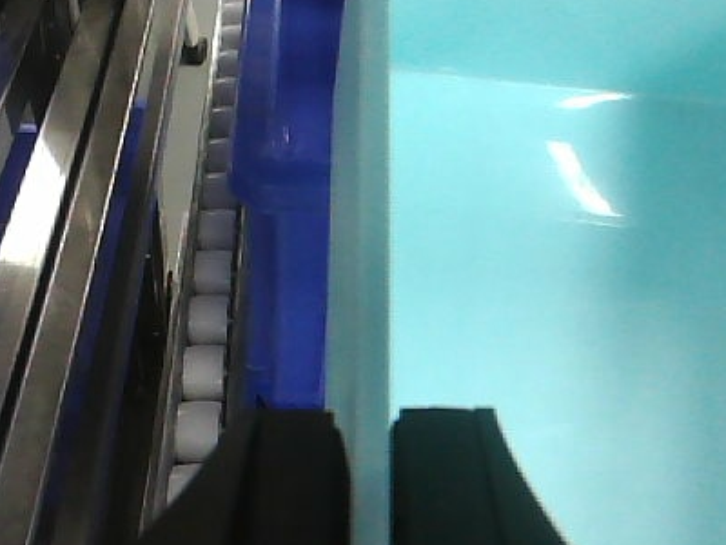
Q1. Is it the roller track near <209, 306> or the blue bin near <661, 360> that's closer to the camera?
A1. The blue bin.

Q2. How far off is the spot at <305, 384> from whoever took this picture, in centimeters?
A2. Approximately 43.9 centimeters.

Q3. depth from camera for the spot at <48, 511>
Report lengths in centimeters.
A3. Approximately 42.1 centimeters.

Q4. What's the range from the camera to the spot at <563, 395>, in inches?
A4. Approximately 8.7 inches.

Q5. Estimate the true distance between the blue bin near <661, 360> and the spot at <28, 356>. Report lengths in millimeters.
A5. Approximately 336 millimeters.

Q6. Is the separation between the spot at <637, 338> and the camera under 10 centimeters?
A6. No.

